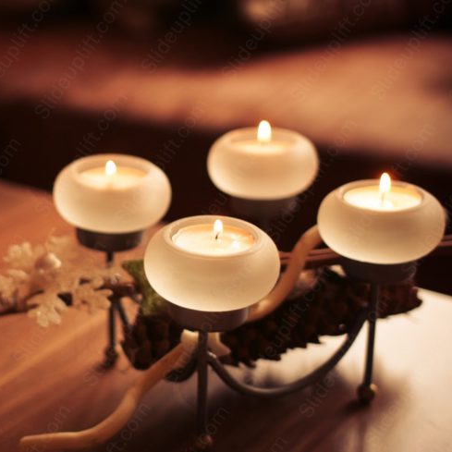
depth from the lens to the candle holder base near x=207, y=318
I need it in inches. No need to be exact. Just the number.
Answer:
23
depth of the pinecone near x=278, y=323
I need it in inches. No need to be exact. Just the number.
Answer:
25
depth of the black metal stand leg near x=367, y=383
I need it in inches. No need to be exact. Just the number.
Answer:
25
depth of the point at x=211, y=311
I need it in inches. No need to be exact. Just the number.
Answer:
23
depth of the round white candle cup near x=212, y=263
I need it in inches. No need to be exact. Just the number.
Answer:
22
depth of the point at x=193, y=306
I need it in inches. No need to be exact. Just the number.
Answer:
22
